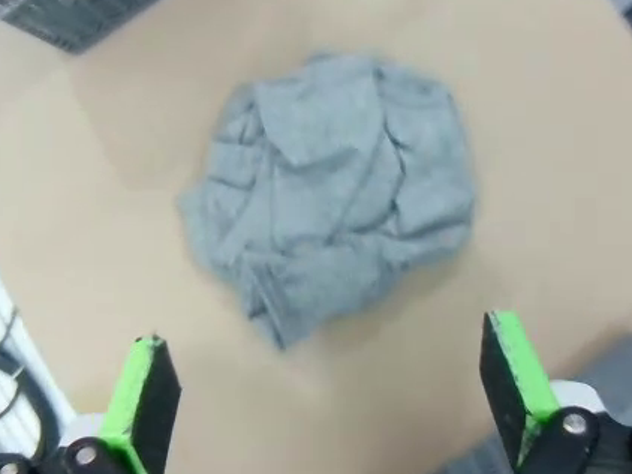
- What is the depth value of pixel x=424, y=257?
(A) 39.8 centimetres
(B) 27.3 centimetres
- A
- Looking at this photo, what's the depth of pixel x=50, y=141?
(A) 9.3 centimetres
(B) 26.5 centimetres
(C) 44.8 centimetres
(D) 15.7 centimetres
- C
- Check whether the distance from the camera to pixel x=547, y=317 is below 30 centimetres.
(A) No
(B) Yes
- A
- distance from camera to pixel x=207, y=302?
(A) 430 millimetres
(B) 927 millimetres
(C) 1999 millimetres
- A
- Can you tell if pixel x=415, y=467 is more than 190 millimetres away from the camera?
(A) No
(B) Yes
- B
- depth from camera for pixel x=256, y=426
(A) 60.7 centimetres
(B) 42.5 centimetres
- B
